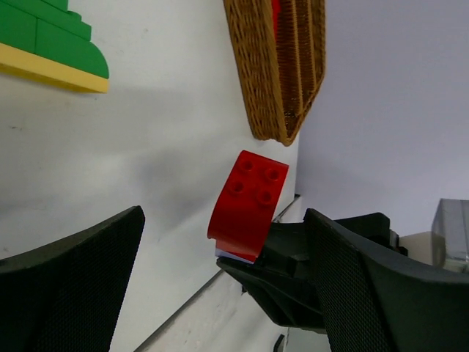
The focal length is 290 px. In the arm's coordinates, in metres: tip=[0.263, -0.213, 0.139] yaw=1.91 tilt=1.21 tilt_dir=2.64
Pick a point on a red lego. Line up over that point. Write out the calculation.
Red lego: at (246, 203)
Going straight down, the gripper lands at: (67, 183)
Gap right in the picture ≈ 0.016 m
Gap up in the picture ≈ 0.002 m
Picture right, in the arm's axes = (cos(yaw), sin(yaw)) = (cos(1.91), sin(1.91)) = (-0.333, 0.943)
Picture up, in the arm's axes = (-sin(yaw), cos(yaw)) = (-0.943, -0.333)
Move = gap right × picture right + gap up × picture up = 0.016 × (-0.333, 0.943) + 0.002 × (-0.943, -0.333) = (-0.007, 0.014) m
Goal = tip + move = (0.263, -0.213) + (-0.007, 0.014) = (0.256, -0.199) m
Distance to move = √((-0.007)² + 0.014²) = 0.016 m
Lined up before moving (within 0.02 m)? 0.016 < 0.02, so yes
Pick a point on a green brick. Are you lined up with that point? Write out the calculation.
Green brick: at (17, 23)
Going straight down, the gripper lands at: (67, 183)
Gap right in the picture ≈ -0.037 m
Gap up in the picture ≈ 0.093 m
Picture right, in the arm's axes = (cos(yaw), sin(yaw)) = (cos(1.91), sin(1.91)) = (-0.333, 0.943)
Picture up, in the arm's axes = (-sin(yaw), cos(yaw)) = (-0.943, -0.333)
Move = gap right × picture right + gap up × picture up = -0.037 × (-0.333, 0.943) + 0.093 × (-0.943, -0.333) = (-0.075, -0.066) m
Goal = tip + move = (0.263, -0.213) + (-0.075, -0.066) = (0.188, -0.279) m
Distance to move = √((-0.075)² + (-0.066)²) = 0.100 m
Lined up (within 0.02 m)? 0.100 ≥ 0.02, so no
